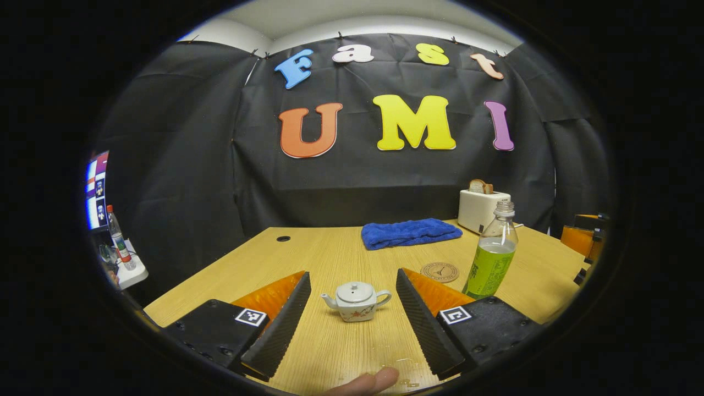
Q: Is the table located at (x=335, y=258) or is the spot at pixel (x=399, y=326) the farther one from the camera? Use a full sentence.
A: Looking at the table located at (x=335, y=258) and the spot at pixel (x=399, y=326), the one further back is the table located at (x=335, y=258).
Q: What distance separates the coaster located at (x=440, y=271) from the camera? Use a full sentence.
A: Along the camera's viewing axis, the coaster located at (x=440, y=271) is 31.4cm out.
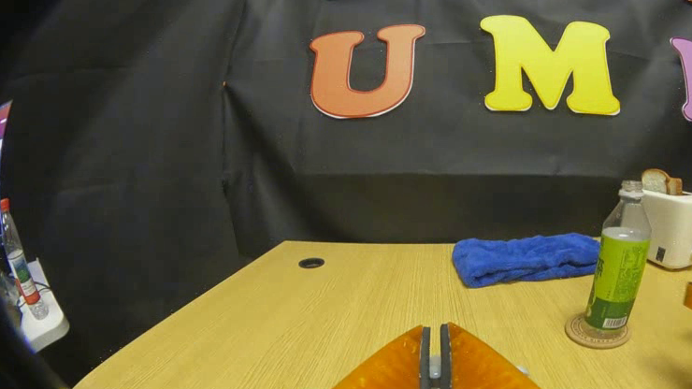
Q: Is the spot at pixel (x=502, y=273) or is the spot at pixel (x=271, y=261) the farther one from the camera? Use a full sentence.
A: Looking at the spot at pixel (x=502, y=273) and the spot at pixel (x=271, y=261), the one further back is the spot at pixel (x=271, y=261).
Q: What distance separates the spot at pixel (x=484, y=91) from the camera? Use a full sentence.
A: Along the camera's viewing axis, the spot at pixel (x=484, y=91) is 58.8cm out.
